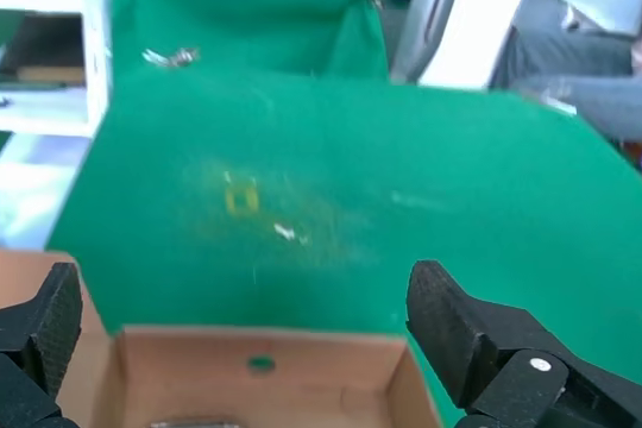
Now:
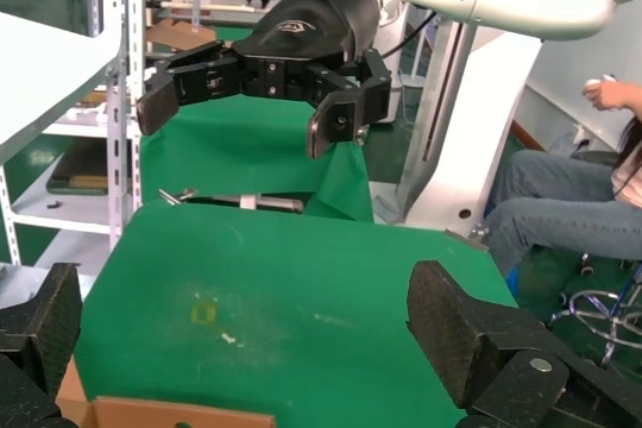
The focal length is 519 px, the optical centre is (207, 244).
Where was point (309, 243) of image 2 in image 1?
[358, 109]
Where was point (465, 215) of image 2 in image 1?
hidden
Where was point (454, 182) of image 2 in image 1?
[460, 64]
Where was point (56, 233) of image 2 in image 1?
[10, 135]
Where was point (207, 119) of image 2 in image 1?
out of view
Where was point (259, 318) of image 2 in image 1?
[320, 202]
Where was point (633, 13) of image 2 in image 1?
out of view
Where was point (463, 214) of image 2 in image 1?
hidden
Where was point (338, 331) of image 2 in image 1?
[427, 215]
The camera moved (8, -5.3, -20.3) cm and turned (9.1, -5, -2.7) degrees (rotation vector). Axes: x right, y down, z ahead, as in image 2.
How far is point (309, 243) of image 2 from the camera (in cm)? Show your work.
In image 1: (358, 109)
Lens distortion: small
Without the rotation = (358, 109) rotated by (-9.1, 5, 2.7) degrees = (408, 200)
Parallax in x = 408 - 309 = 99 px
Pixels from centre = 408 - 207 = 201 px
Depth = (focal length * move right - pixels from centre * move ahead) / parallax = (519 * 8 - 201 * (-20.3)) / 99 = (4152 - (-4080.3)) / 99 = 8232.3 / 99 = 83.2 cm
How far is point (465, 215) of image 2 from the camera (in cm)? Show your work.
In image 1: hidden, so can't triangulate
Depth by eye ~ 189.1 cm
